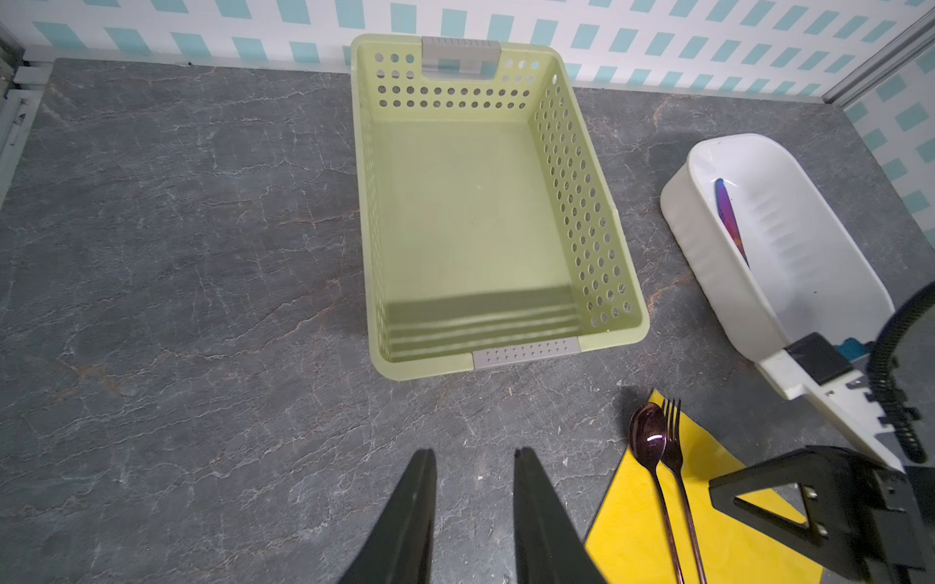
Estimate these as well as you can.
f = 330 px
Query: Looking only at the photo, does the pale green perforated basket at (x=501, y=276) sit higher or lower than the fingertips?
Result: higher
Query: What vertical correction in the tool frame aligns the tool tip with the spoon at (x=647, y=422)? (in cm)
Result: down by 15.0 centimeters
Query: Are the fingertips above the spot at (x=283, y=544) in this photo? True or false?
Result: true
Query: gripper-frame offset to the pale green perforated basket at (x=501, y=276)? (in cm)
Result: right by 3.2 centimeters, down by 5.7 centimeters, forward by 23.8 centimeters
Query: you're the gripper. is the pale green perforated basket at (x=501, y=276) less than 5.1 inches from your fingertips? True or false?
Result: false
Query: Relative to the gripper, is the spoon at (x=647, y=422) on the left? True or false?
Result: false
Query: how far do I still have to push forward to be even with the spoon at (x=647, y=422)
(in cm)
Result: 14.6 centimeters
